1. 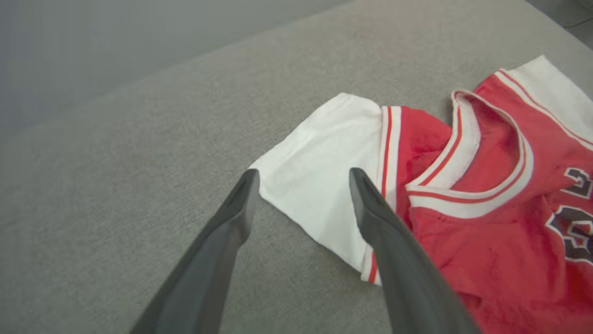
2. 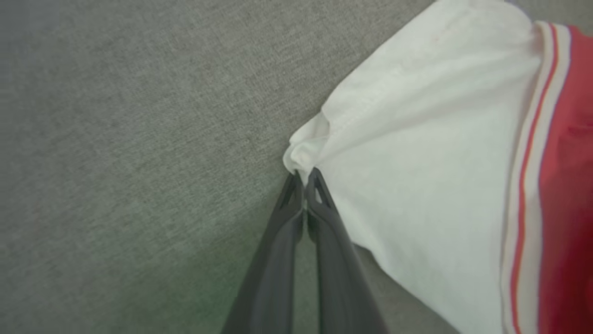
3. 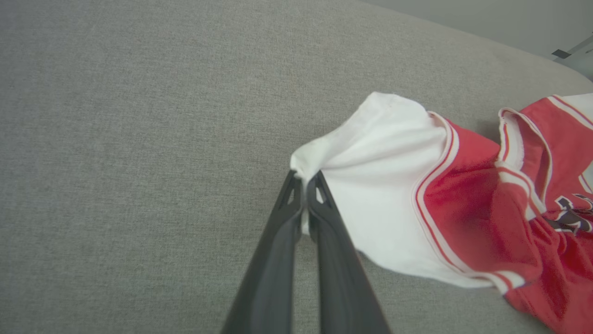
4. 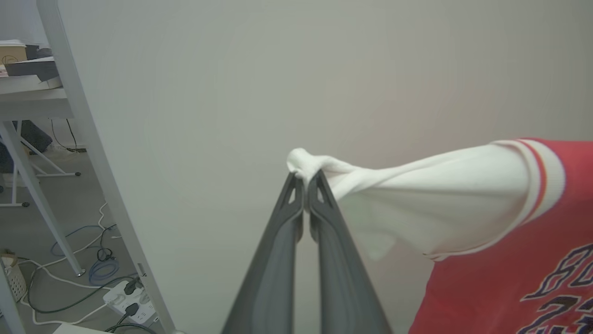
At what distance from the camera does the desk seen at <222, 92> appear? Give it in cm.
27.5 centimeters

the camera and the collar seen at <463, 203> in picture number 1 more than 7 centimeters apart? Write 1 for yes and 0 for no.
1

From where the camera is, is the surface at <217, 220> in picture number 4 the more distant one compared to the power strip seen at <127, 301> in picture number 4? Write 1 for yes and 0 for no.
0

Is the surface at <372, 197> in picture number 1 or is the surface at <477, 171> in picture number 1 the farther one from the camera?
the surface at <477, 171> in picture number 1

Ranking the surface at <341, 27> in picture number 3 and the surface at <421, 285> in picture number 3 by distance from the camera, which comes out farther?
the surface at <341, 27> in picture number 3

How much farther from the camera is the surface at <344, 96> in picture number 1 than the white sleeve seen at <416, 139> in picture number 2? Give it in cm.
12.1 centimeters

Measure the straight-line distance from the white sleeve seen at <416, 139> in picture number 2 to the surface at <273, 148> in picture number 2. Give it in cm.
6.6 centimeters

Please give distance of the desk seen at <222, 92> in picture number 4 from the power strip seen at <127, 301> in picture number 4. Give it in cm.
91.0 centimeters

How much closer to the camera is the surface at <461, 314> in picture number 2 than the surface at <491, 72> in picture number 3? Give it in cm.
22.2 centimeters

